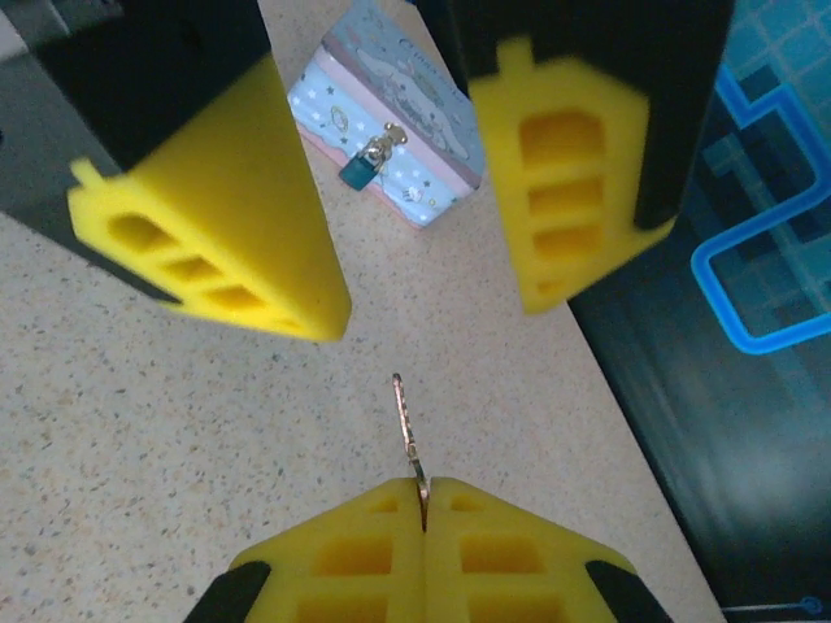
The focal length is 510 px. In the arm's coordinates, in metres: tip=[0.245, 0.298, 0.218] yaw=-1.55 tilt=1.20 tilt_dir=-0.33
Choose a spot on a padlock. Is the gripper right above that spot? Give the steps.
Padlock: pixel (365, 161)
Going straight down, the gripper lands at: (112, 599)
Gap right in the picture ≈ 0.088 m
Gap up in the picture ≈ 0.335 m
Picture right, in the arm's axes = (cos(yaw), sin(yaw)) = (cos(-1.55), sin(-1.55)) = (0.021, -1.000)
Picture up, in the arm's axes = (-sin(yaw), cos(yaw)) = (1.000, 0.021)
Move = gap right × picture right + gap up × picture up = 0.088 × (0.021, -1.000) + 0.335 × (1.000, 0.021) = (0.337, -0.081) m
New position = tip + move = (0.245, 0.298) + (0.337, -0.081) = (0.582, 0.217) m
Length of the move = √(0.337² + (-0.081)²) = 0.347 m
Lined up (within 0.02 m)? 0.347 ≥ 0.02, so no
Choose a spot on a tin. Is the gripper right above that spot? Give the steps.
Tin: pixel (416, 117)
Going straight down, the gripper lands at: (112, 599)
Gap right in the picture ≈ 0.103 m
Gap up in the picture ≈ 0.359 m
Picture right, in the arm's axes = (cos(yaw), sin(yaw)) = (cos(-1.55), sin(-1.55)) = (0.021, -1.000)
Picture up, in the arm's axes = (-sin(yaw), cos(yaw)) = (1.000, 0.021)
Move = gap right × picture right + gap up × picture up = 0.103 × (0.021, -1.000) + 0.359 × (1.000, 0.021) = (0.361, -0.095) m
New position = tip + move = (0.245, 0.298) + (0.361, -0.095) = (0.606, 0.203) m
Length of the move = √(0.361² + (-0.095)²) = 0.373 m
Lined up (within 0.02 m)? 0.373 ≥ 0.02, so no
